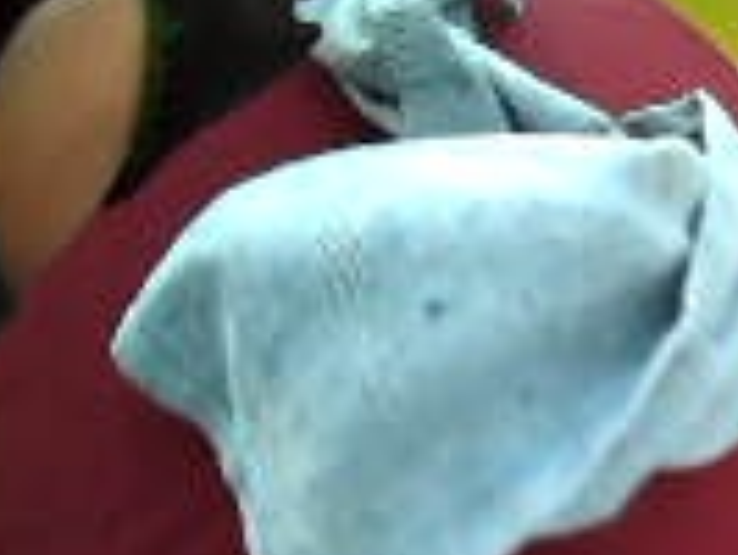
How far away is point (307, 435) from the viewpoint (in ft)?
0.32

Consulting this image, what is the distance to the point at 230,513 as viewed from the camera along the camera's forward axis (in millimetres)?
125

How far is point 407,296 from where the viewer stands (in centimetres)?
9.7

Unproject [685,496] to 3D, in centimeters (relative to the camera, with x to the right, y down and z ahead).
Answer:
(15.4, 10.4, 14.8)

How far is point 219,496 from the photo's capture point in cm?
12.7

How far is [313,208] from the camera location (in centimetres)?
10.6

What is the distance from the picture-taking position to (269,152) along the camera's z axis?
204mm

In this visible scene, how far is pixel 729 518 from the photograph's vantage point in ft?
0.47

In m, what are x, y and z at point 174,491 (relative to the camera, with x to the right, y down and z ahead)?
(-0.068, 0.060, 0.126)

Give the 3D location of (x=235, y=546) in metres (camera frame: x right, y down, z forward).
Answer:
(-0.050, 0.079, 0.121)

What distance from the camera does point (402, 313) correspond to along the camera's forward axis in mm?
97

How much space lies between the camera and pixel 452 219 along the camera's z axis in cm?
9.9
